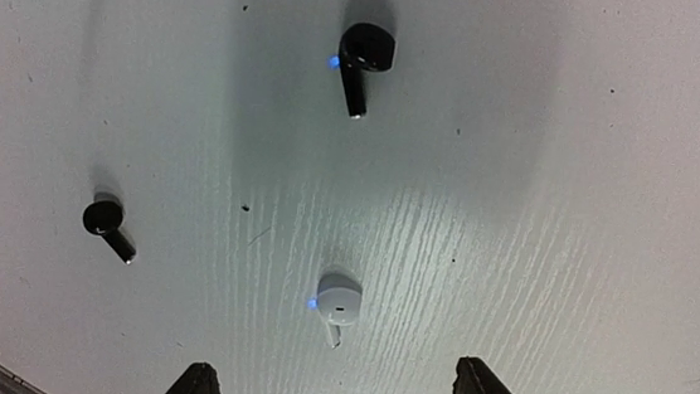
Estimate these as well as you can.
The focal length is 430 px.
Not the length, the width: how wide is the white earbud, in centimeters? 1.6 centimeters
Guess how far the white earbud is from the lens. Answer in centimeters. 16.5 centimeters
